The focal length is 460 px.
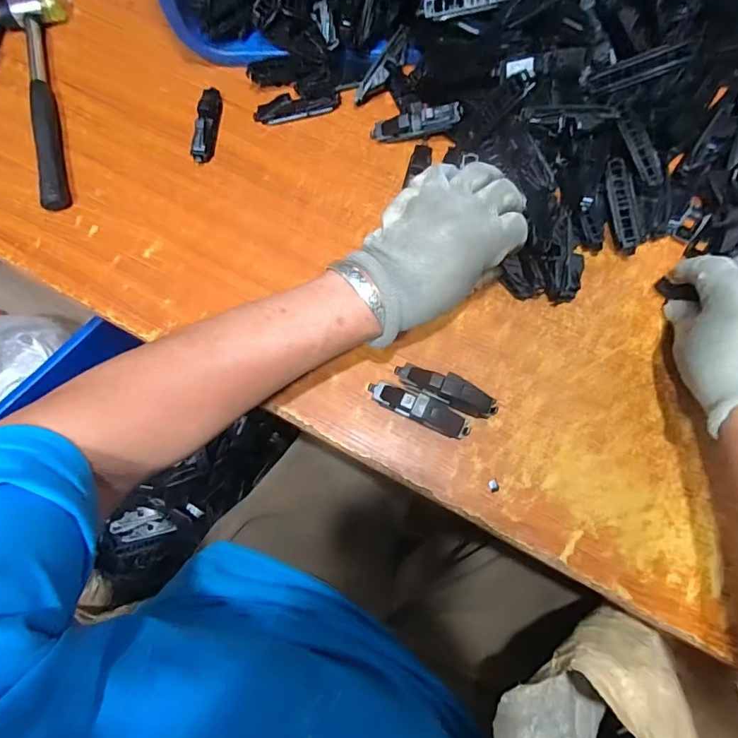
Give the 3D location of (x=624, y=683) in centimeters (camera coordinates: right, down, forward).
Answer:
(17.6, 21.7, 32.4)

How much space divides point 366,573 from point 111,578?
43.5 centimetres

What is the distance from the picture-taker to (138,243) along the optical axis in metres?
0.41

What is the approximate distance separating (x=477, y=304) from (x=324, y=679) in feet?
0.98

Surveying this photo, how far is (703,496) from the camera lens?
0.35m

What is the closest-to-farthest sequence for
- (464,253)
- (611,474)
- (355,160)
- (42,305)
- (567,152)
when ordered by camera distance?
(464,253)
(611,474)
(567,152)
(355,160)
(42,305)

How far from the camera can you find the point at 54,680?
0.18m

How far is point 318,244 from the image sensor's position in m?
0.41

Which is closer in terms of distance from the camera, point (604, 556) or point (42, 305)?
point (604, 556)

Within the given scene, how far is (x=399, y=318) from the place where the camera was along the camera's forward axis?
0.32 meters

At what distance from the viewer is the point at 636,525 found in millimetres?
345

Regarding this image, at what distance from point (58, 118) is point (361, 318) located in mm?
380

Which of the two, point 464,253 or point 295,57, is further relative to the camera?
point 295,57

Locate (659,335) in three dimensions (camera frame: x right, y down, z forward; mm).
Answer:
(237, -28, 384)

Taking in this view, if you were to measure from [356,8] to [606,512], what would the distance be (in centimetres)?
47.8

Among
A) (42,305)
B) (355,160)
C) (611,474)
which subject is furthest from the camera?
(42,305)

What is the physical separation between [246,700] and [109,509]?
137 mm

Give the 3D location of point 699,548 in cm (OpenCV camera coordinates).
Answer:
(24.0, 13.0, 34.2)

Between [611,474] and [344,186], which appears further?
[344,186]

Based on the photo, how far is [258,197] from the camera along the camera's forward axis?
421 mm

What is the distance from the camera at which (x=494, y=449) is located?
36.0 cm

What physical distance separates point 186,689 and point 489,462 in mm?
240

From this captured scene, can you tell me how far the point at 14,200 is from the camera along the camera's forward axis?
0.42 m
